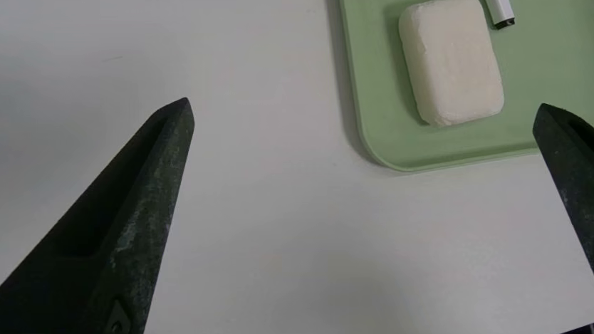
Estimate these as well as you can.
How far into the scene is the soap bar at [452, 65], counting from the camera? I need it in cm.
That's 31.0 centimeters.

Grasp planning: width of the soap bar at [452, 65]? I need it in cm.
6.2 centimeters or so.

